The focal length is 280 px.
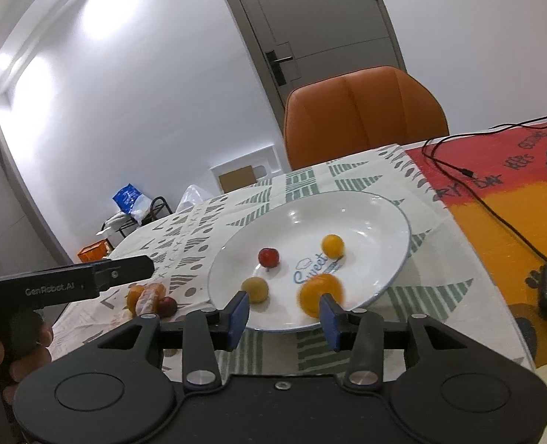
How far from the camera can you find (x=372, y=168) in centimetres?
42.7

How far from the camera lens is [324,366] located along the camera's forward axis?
18.4cm

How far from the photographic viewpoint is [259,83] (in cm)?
153.0

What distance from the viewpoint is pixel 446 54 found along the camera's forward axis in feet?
2.787

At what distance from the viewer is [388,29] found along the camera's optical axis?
125.1 centimetres

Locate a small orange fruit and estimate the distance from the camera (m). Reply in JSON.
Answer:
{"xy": [332, 245], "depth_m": 0.271}

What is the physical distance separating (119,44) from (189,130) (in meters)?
0.875

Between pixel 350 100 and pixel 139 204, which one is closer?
pixel 350 100

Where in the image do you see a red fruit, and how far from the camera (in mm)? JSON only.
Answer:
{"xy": [268, 256], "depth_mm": 296}

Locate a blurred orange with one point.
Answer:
(318, 289)

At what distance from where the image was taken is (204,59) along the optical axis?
1.469 metres

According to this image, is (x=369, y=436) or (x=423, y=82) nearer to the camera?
(x=369, y=436)

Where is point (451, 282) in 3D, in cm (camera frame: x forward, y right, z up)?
(19.2, 14.8, -4.9)

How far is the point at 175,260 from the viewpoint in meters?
0.412

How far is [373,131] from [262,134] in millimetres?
1060

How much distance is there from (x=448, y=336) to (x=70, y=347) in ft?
1.546

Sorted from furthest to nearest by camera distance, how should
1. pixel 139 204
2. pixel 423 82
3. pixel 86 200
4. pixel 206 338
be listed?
pixel 86 200 > pixel 139 204 > pixel 423 82 > pixel 206 338

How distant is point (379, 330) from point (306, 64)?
66.07 inches

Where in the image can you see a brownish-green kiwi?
(254, 289)

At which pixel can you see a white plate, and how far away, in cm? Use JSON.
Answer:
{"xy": [379, 213], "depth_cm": 27.1}

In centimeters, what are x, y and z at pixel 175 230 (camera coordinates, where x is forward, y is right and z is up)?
(53.7, -19.9, -1.7)

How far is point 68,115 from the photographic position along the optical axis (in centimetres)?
167.4
